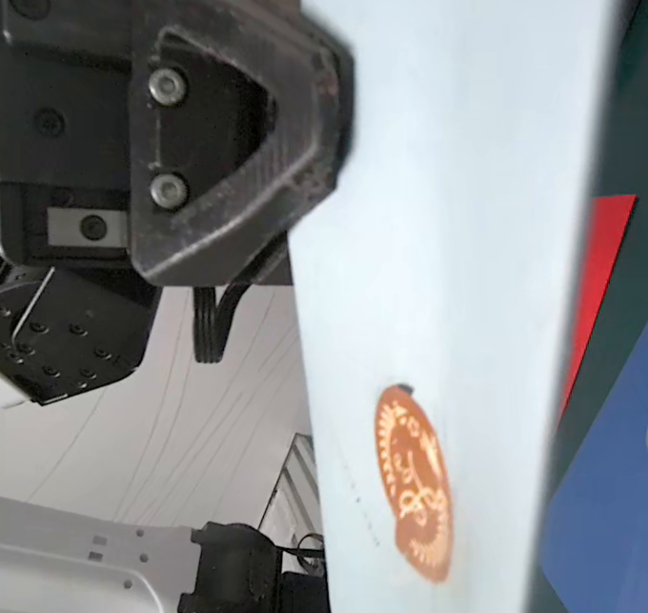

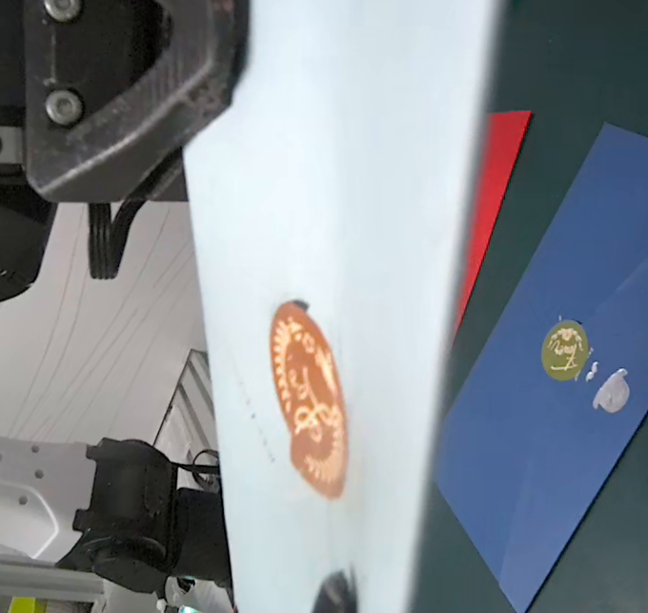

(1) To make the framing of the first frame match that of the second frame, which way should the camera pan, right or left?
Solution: Right.
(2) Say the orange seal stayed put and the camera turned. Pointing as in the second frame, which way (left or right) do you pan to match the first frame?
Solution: Left.
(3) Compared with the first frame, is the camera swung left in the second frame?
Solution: No.
